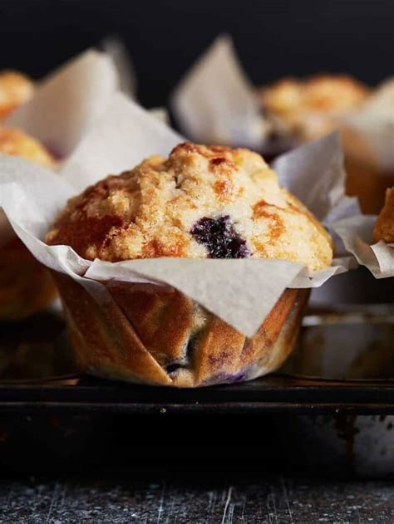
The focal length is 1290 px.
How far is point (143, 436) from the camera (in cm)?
35.0
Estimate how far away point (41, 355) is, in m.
0.398
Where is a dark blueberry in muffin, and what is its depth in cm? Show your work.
Pixel: (220, 238)
Edges: (195, 223), (249, 256)
Size in pixels = sqrt((249 - 195)**2 + (256 - 223)**2) = 63 px
Actual size ~ 1.7 cm
Depth = focal length * actual size / size in pixels = 1290 * 1.7 / 63 = 34.8 cm
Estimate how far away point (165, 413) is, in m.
0.337
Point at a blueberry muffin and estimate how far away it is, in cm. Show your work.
Pixel: (183, 228)
Edges: (81, 363), (275, 181)
Size in pixels = sqrt((275 - 81)**2 + (363 - 181)**2) = 266 px
Actual size ~ 7.3 cm
Depth = focal length * actual size / size in pixels = 1290 * 7.3 / 266 = 35.4 cm
